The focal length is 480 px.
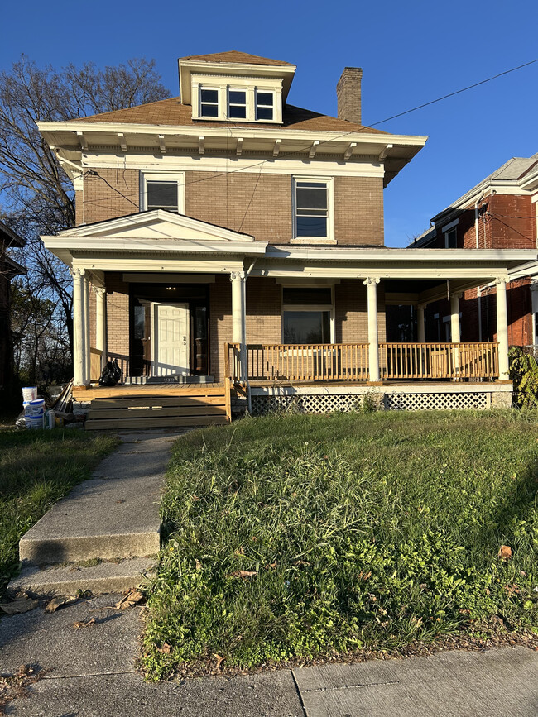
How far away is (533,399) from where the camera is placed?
11766 millimetres

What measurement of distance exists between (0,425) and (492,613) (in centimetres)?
1217

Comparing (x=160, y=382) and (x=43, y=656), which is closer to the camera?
(x=43, y=656)

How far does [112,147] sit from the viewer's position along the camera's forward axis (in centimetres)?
1301

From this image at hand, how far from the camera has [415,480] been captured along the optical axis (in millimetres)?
4828

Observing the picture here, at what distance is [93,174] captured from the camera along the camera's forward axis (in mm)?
12898

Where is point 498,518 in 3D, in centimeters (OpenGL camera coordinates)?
(188, -132, -393)

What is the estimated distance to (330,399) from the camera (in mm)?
11570

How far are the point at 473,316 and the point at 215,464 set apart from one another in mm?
15965

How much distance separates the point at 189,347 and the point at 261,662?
11.2m

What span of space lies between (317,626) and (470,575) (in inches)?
45.6

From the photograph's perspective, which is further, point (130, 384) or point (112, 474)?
point (130, 384)

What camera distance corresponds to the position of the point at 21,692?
2357mm

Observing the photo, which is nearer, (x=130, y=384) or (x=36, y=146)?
(x=130, y=384)

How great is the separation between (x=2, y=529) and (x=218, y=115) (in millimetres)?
13114

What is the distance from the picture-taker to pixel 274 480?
473 cm

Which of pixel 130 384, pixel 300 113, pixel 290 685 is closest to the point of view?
pixel 290 685

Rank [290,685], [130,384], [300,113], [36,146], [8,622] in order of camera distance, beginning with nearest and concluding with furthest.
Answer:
1. [290,685]
2. [8,622]
3. [130,384]
4. [300,113]
5. [36,146]

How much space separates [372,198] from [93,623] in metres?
13.2

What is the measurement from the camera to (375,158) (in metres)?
13.8

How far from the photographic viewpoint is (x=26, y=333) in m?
23.6

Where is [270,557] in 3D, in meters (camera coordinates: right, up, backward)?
(0.01, -1.36, -3.28)

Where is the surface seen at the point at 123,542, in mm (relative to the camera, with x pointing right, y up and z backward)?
(-1103, -1396, -3646)
